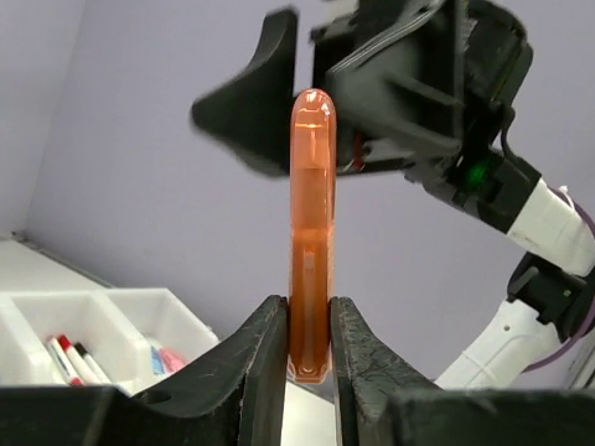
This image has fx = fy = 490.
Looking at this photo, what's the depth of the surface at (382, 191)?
78.7 cm.
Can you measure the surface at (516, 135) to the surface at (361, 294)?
35.1 cm.
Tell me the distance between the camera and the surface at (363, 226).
80.3 cm.
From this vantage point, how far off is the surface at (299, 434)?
67.6 cm.
